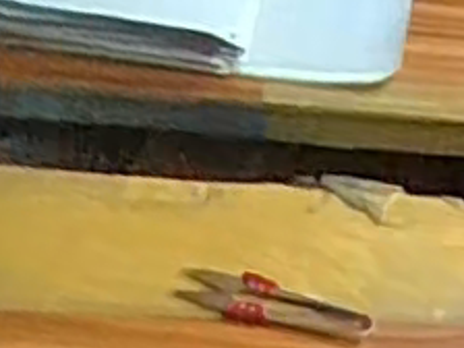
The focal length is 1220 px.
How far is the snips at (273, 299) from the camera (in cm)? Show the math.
Endpoints: (176, 289), (373, 322)
Real span ≈ 10.2 cm
Apparent span = sqrt((373 - 176)^2 + (322 - 289)^2) = 200 px
Distance = focal length * real span / apparent span = 1220 * 10.2 / 200 = 62.2 cm
